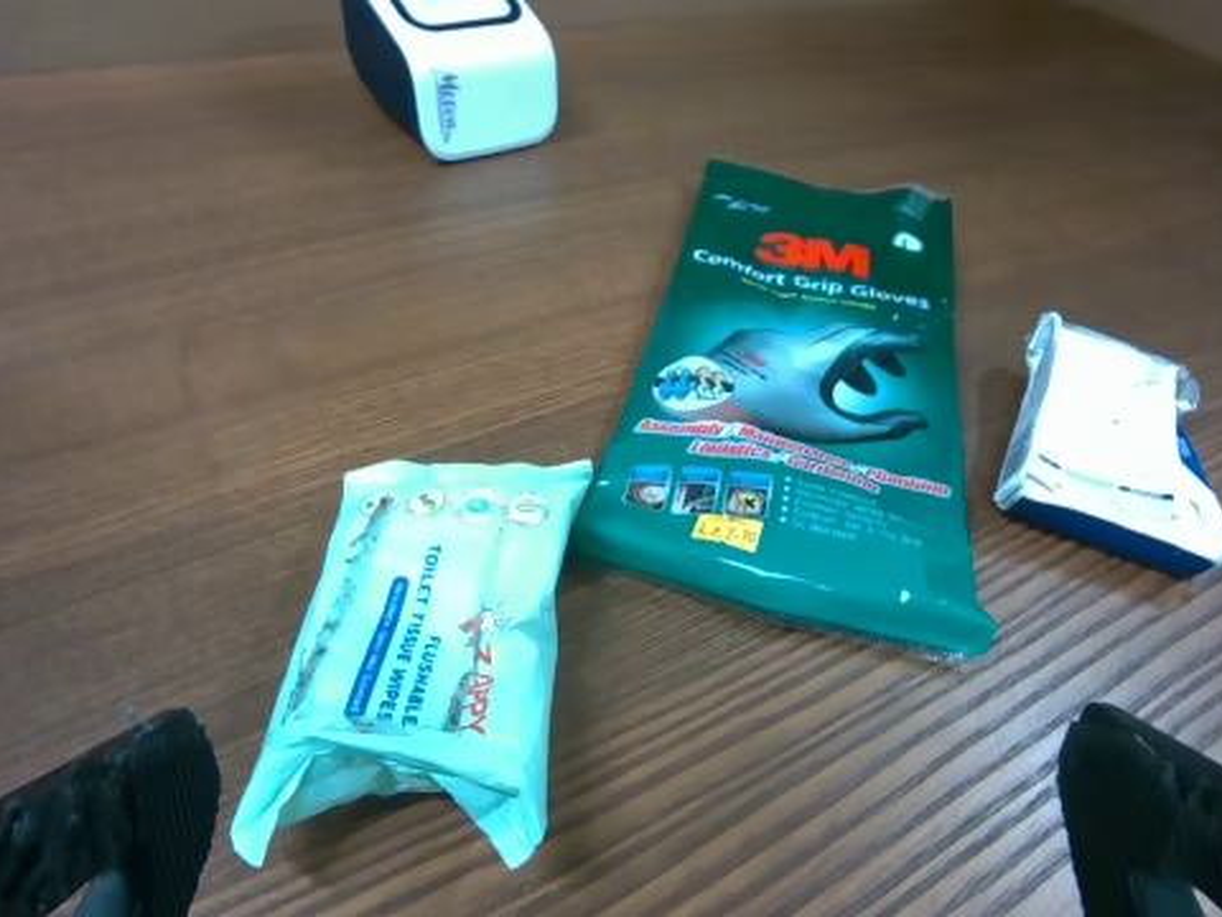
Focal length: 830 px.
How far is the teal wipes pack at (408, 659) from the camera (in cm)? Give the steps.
True size ~ 6.6 cm
Edge pixels: (295, 644), (550, 678)
Size in pixels = sqrt((550 - 295)**2 + (678 - 644)**2) = 257 px
Depth = focal length * true size / size in pixels = 830 * 6.6 / 257 = 21.3 cm
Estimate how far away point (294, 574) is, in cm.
26.1
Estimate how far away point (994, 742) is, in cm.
25.0
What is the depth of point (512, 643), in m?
0.217
